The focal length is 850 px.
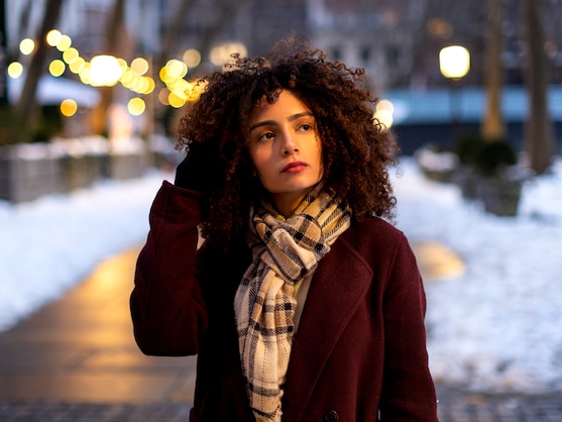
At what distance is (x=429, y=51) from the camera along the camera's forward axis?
44902mm

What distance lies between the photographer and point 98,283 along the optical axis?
988 centimetres

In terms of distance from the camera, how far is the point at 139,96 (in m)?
52.7

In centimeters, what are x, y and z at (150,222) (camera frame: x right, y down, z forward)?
(-34, 3, 219)

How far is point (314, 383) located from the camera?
208 centimetres

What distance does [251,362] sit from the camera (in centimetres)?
213

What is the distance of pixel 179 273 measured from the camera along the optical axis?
2.18m

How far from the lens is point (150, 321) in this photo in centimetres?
219

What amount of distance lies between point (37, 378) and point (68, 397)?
1.83ft

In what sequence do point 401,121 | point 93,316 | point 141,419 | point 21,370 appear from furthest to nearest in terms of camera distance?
point 401,121 > point 93,316 > point 21,370 > point 141,419

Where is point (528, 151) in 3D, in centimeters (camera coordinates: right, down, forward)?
(578, -138, 1981)

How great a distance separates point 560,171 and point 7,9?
1376 cm

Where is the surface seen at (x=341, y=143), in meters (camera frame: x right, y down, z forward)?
(0.16, -0.18, 2.24)

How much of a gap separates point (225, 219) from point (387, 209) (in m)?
0.46

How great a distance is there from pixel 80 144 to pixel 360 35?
2088 inches

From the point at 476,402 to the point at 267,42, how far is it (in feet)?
152

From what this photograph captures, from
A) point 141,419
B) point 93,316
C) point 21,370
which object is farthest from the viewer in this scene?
point 93,316

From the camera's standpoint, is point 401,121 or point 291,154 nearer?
point 291,154

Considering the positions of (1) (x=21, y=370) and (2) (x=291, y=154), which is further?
(1) (x=21, y=370)

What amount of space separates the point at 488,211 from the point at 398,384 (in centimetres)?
1314

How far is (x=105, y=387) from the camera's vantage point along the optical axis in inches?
228

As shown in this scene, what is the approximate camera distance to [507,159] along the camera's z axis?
15.0 metres

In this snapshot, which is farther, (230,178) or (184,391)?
(184,391)
